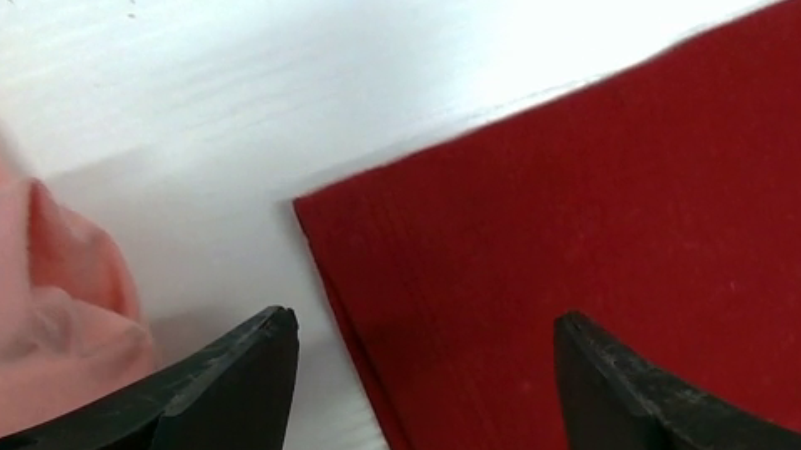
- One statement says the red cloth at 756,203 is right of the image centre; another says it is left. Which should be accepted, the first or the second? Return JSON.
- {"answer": "the first"}
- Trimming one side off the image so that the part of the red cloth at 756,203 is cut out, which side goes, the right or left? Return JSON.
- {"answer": "right"}
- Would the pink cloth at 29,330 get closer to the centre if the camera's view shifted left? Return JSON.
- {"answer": "yes"}
